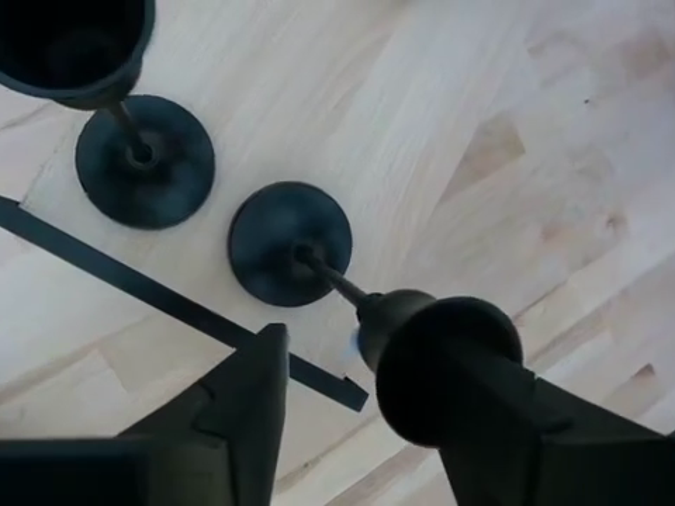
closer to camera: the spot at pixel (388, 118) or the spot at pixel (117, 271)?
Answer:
spot at pixel (117, 271)
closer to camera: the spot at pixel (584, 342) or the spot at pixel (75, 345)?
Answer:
spot at pixel (75, 345)
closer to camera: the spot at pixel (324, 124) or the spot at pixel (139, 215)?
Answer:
spot at pixel (139, 215)
